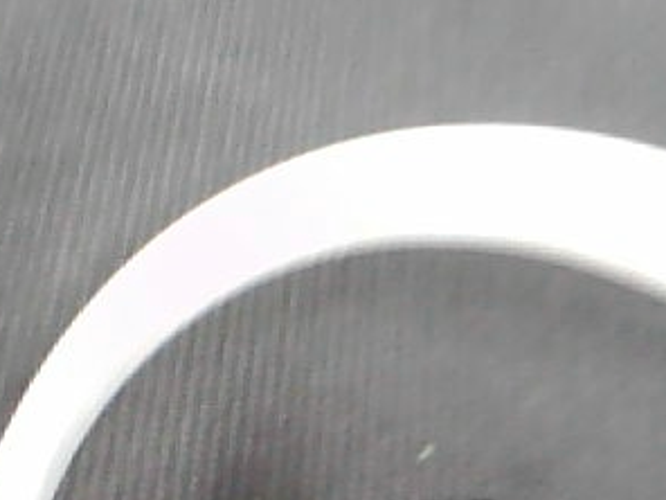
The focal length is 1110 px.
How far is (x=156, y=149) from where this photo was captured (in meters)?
0.188

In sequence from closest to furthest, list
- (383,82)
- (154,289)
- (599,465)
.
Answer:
1. (154,289)
2. (599,465)
3. (383,82)

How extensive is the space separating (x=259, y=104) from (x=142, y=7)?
0.028 meters

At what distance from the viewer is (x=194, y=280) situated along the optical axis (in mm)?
165

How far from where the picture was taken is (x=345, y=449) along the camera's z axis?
17.4 centimetres

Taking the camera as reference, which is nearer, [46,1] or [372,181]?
[372,181]

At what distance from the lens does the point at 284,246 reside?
6.64 inches

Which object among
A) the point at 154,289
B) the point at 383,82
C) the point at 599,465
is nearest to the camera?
the point at 154,289

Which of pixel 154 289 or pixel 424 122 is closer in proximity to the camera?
pixel 154 289

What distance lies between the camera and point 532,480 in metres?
0.181

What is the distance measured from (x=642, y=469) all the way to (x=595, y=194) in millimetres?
45

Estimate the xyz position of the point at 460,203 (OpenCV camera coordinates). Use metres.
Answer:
(0.019, -0.007, 0.174)

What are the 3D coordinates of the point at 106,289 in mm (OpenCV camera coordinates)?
(-34, 6, 165)

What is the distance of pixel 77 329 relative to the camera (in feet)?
0.528

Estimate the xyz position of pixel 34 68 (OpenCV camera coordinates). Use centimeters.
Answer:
(-5.1, -3.2, 18.8)

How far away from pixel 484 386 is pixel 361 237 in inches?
1.33

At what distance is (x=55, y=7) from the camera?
19.4 centimetres

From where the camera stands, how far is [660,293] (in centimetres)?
20.3

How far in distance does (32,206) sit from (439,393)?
0.072 m

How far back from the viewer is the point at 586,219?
0.585 ft

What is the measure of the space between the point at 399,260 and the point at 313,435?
0.035m

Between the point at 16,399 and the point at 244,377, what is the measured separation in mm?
36

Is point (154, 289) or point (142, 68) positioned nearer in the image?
point (154, 289)
